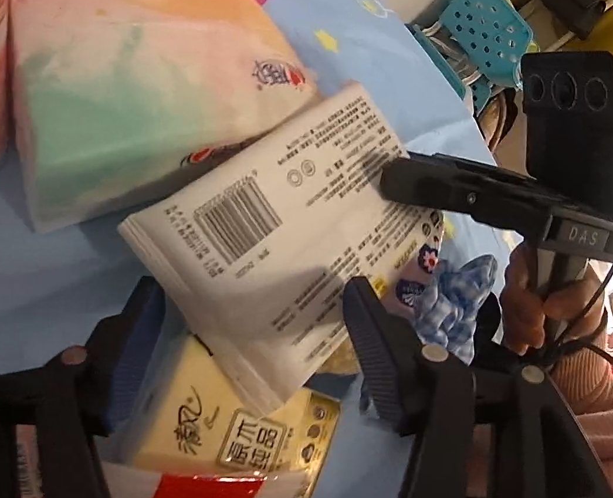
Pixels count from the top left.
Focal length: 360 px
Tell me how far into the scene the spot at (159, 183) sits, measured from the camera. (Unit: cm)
12.2 cm
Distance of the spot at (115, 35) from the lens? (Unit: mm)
88 mm
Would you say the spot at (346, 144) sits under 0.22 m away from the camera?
Yes
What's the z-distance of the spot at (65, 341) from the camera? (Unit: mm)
105 mm
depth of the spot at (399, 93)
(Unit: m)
0.325 m
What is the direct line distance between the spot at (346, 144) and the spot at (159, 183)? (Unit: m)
0.075 m
